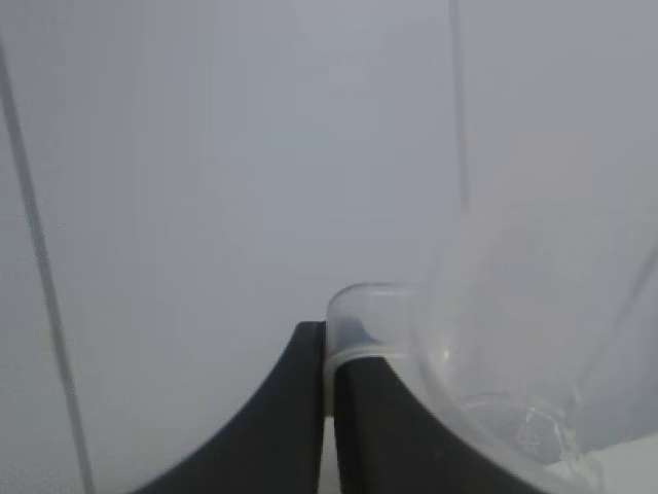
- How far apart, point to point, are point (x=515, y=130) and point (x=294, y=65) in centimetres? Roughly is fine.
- Just about 18 cm.
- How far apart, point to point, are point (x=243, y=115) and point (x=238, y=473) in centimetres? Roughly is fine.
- Just about 34 cm.
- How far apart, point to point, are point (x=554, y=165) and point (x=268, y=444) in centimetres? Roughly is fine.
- Just about 42 cm.
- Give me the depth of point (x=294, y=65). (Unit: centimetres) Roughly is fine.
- It's 38 cm away.
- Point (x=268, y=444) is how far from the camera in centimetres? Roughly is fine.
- 7 cm.
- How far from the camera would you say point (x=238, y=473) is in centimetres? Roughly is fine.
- Roughly 6 cm.
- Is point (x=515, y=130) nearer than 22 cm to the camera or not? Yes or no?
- no
